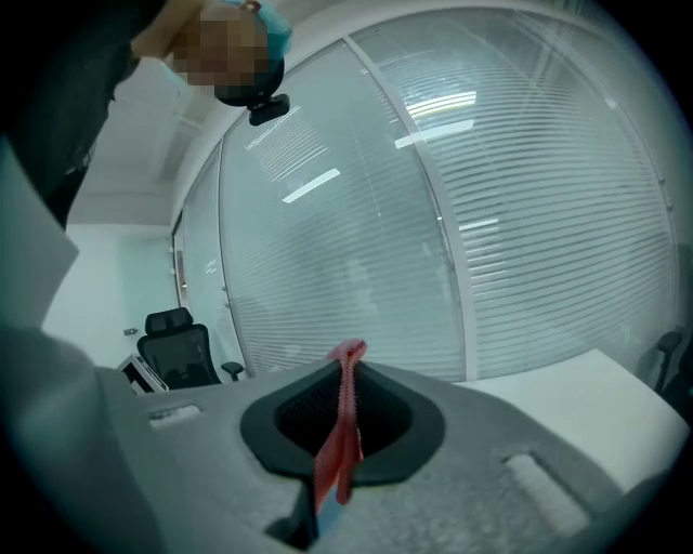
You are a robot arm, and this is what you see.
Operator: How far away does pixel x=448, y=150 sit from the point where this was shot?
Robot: The camera is 337 mm from pixel x=448, y=150.
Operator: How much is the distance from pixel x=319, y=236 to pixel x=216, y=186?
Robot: approx 1031 mm
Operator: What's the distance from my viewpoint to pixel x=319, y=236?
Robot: Depth: 526 mm.
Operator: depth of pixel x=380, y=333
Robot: The camera is 458 mm from pixel x=380, y=333.
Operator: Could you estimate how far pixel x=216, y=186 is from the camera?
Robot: 881 mm from the camera.
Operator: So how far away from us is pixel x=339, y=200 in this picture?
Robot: That's 487 mm.
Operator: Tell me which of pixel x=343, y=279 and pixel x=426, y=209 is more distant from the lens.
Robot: It's pixel x=343, y=279.
